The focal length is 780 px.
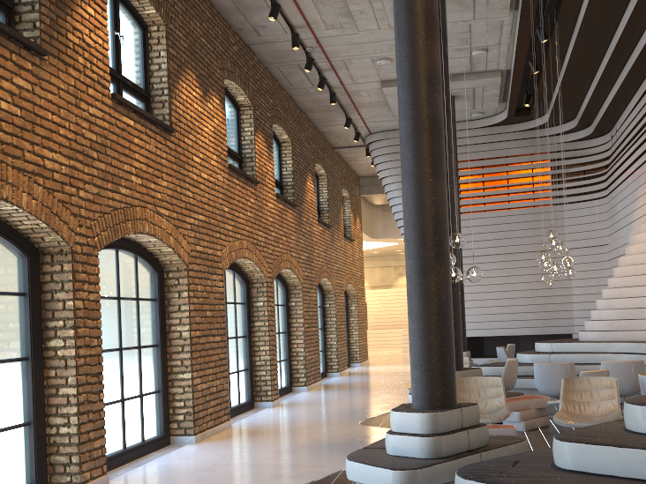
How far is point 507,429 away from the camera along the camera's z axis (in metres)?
7.25

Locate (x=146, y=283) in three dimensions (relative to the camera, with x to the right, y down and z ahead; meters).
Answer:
(-2.14, 0.51, 9.51)

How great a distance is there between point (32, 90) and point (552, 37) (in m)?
9.05

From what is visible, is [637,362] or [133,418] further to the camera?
[637,362]

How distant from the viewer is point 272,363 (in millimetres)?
13538

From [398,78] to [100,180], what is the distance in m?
3.11

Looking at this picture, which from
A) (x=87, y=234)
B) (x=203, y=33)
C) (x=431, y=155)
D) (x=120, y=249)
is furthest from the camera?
(x=203, y=33)

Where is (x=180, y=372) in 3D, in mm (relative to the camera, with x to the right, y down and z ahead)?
(-1793, 1647, 9779)

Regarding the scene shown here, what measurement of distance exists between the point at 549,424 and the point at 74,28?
7.09 m

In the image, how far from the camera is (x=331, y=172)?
2073cm

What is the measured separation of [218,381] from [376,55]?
22.0ft

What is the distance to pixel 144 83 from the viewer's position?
9668 millimetres

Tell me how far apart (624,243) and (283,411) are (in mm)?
7593

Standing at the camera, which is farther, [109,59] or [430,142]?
[109,59]

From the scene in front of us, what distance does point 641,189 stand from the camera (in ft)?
44.8

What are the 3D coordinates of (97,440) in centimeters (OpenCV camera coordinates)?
(-211, 186, 725)

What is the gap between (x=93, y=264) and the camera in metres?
7.50

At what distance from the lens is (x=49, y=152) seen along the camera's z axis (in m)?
6.85

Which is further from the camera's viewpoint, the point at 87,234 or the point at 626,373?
the point at 626,373

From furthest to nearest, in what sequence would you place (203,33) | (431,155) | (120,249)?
(203,33), (120,249), (431,155)

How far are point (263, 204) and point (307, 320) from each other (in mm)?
3773

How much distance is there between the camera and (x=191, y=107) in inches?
411

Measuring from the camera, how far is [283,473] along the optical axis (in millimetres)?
7427
